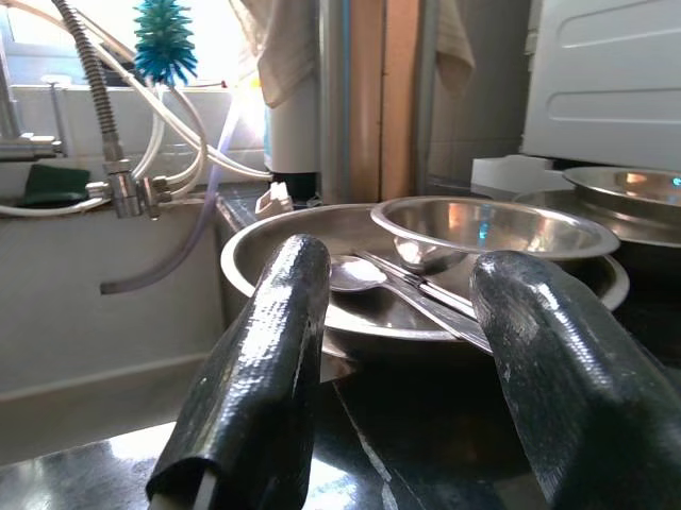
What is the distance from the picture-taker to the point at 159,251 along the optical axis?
0.550 metres

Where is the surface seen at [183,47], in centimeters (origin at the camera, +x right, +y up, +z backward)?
(-14.9, 19.0, -40.5)

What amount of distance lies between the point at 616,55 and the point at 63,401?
787 millimetres

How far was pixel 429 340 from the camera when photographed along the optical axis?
5.98 inches

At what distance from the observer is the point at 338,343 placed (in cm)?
17.3

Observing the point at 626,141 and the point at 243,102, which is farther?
the point at 243,102

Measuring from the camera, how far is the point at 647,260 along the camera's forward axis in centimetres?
24.3

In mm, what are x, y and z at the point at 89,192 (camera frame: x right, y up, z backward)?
(-234, 51, -398)

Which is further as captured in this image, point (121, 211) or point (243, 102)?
point (243, 102)

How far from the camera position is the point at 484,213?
0.274m

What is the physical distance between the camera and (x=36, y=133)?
487 mm

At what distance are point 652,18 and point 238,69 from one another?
1.555 ft

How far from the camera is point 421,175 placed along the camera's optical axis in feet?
1.421

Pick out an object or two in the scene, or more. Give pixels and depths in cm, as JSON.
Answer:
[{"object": "spoon", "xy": [356, 274], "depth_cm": 23.9}]

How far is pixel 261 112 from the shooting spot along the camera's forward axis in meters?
0.583

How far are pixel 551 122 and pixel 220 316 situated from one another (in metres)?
0.517

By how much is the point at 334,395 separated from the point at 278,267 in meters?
0.099

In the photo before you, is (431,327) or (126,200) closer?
(431,327)
